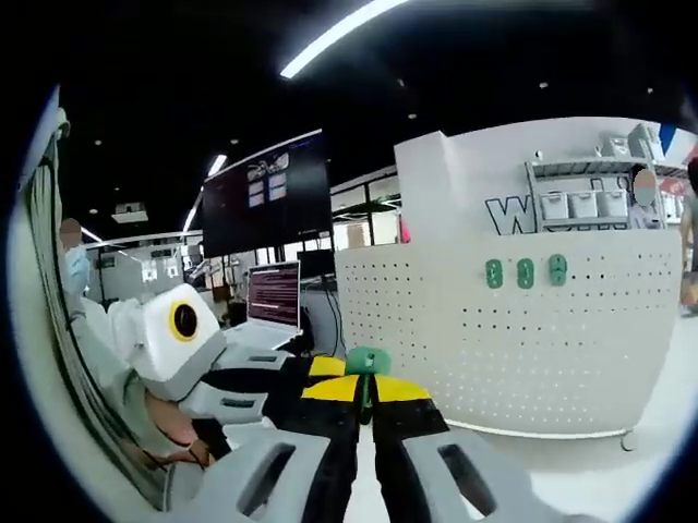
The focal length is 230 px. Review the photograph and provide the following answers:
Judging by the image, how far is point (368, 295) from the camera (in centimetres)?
48.1

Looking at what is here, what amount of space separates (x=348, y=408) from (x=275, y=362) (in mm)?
94

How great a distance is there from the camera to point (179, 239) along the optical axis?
4139 millimetres

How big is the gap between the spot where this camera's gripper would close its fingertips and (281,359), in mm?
73

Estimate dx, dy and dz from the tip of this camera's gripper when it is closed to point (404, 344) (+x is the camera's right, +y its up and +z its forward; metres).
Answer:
(0.071, -0.097, 0.306)

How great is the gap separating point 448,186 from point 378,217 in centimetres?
176.3

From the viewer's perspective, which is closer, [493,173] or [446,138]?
[493,173]

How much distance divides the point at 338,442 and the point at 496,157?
10.036 ft

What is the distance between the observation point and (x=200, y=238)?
4392 mm

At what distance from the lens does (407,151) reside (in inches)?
111.33

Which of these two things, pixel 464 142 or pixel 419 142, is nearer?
pixel 464 142

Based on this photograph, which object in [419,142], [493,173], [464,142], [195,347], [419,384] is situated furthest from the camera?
[419,142]

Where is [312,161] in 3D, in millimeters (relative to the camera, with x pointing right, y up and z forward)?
(-151, 322, 637)

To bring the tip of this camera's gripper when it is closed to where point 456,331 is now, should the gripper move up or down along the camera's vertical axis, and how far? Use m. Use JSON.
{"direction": "down", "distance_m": 0.053}

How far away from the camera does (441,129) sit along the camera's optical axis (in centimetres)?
251.2

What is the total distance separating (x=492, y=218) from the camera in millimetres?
2393

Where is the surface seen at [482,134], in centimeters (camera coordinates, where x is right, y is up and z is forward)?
(152.0, 169.0, 228.2)

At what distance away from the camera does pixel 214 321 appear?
147 millimetres

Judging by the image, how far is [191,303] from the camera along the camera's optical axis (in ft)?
0.41

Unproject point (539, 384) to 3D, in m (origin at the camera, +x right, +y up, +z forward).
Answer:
(0.289, -0.191, 0.259)

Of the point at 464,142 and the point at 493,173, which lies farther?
the point at 464,142

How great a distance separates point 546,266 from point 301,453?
35.0 cm

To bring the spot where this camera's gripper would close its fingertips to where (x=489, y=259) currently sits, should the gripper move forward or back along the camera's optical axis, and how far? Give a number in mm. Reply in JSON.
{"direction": "forward", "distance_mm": 184}

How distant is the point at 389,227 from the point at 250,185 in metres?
3.42

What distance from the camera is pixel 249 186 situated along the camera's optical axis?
2.331ft

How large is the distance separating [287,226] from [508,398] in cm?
71.8

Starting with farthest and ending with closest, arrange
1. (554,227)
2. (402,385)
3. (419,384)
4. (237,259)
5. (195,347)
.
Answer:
(237,259), (554,227), (419,384), (195,347), (402,385)
